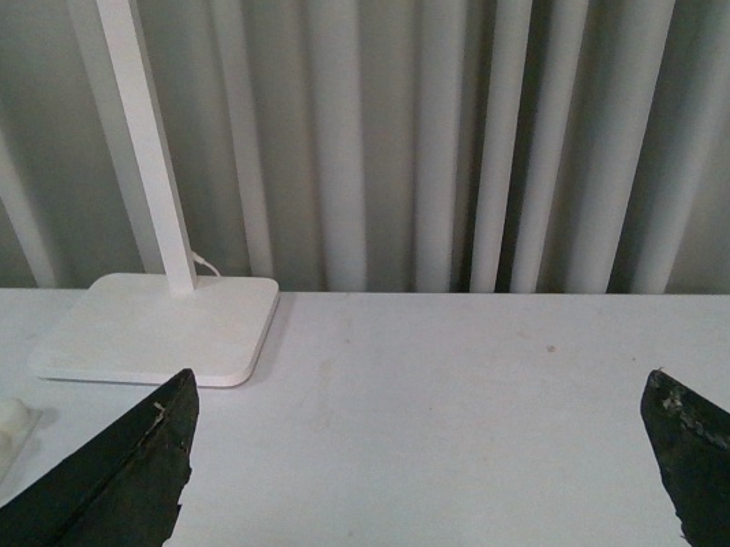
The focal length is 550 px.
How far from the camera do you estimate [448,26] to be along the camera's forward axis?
48.9 cm

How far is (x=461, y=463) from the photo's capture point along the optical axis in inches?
16.00

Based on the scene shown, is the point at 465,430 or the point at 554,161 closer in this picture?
the point at 465,430

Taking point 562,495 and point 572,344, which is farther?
point 572,344

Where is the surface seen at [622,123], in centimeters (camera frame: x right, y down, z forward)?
(24.1, -14.1, 50.3)

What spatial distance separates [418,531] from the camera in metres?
0.36

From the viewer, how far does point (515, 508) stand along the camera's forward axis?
373 mm

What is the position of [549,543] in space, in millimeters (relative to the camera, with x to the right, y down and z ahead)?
(119, 174, 351)

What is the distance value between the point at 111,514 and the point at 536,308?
558 millimetres

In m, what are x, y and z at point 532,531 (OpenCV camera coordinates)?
(0.110, 0.170, 0.359)

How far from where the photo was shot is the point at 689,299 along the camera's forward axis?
593 millimetres

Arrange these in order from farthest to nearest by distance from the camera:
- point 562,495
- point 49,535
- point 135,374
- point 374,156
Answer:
point 374,156 → point 135,374 → point 562,495 → point 49,535

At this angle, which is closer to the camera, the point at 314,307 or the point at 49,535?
the point at 49,535

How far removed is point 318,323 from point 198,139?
240 millimetres

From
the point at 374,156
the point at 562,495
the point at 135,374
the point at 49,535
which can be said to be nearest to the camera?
the point at 49,535

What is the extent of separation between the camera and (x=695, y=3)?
0.47 metres

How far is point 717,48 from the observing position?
472 mm

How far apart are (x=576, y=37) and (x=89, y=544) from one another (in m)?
0.52

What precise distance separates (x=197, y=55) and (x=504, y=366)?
43.0 cm

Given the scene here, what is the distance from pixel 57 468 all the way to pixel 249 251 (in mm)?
571

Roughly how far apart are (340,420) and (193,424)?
14.09 inches

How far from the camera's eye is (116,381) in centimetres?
47.8

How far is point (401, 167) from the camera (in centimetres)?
58.9
